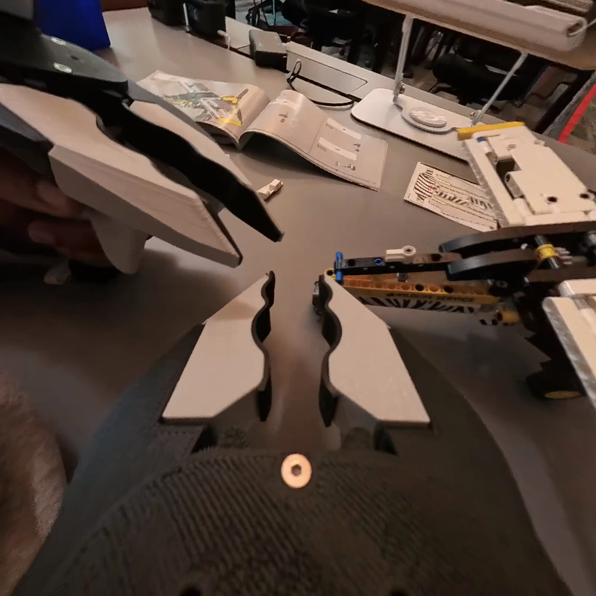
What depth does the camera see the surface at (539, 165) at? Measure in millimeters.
Close to 171 millimeters.
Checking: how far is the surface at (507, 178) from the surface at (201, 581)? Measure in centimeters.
The distance is about 24.9 centimeters.
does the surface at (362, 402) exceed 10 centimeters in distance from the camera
Nope.
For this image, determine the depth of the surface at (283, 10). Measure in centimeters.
Close to 154.7 centimeters.
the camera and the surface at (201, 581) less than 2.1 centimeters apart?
Nope.
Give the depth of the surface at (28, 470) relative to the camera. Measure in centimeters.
It's roughly 12.5 centimeters from the lens.
